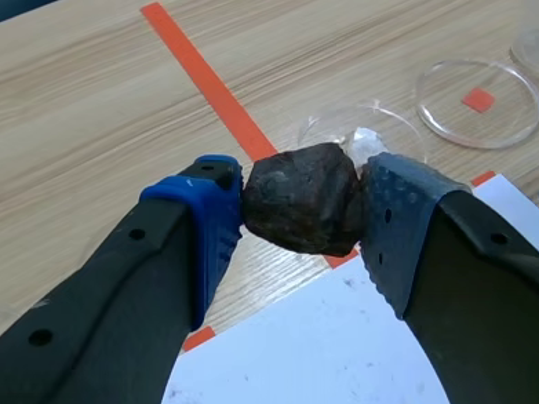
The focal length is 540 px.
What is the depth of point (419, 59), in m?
0.440
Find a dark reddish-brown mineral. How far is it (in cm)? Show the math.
Location: (301, 195)
Endpoints: (243, 199), (363, 199)
Span in pixels = 363 - 243 = 120 px
Actual span: about 2.8 cm
Depth = focal length * actual span / span in pixels = 540 * 2.8 / 120 = 12.6 cm
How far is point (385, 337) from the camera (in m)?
0.303
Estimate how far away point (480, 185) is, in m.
0.362
